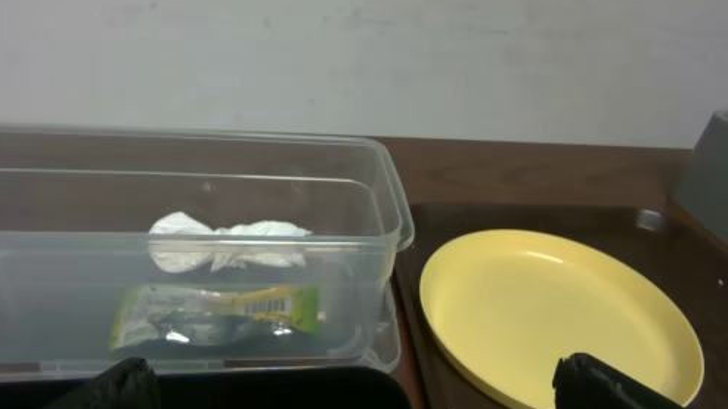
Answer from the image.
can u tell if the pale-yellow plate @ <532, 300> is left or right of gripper right
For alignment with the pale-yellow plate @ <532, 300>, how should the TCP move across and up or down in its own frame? right 13 cm, down 15 cm
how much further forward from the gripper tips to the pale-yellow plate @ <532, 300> about 22 cm
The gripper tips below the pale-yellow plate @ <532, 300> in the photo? yes
